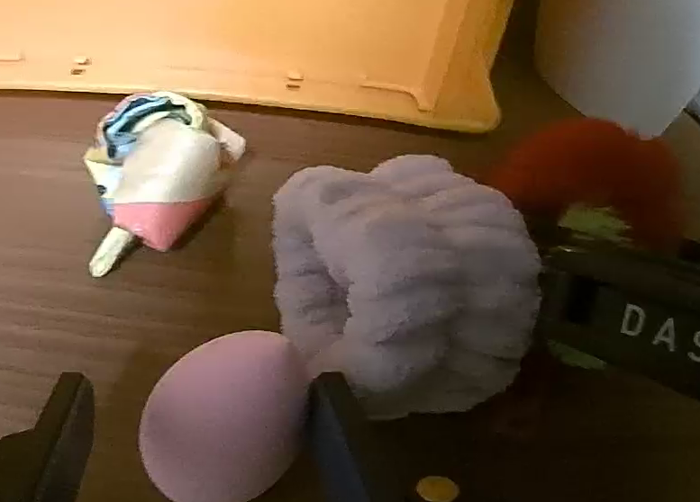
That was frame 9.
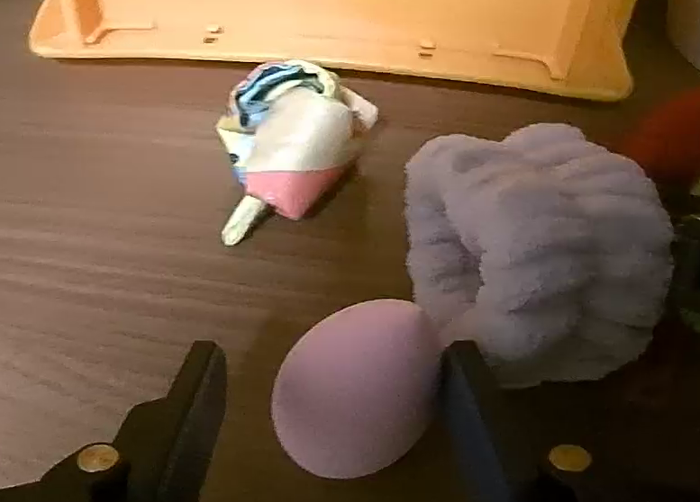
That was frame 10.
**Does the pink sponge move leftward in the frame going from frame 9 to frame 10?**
no

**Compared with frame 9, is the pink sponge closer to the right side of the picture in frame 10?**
yes

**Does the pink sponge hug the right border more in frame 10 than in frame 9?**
yes

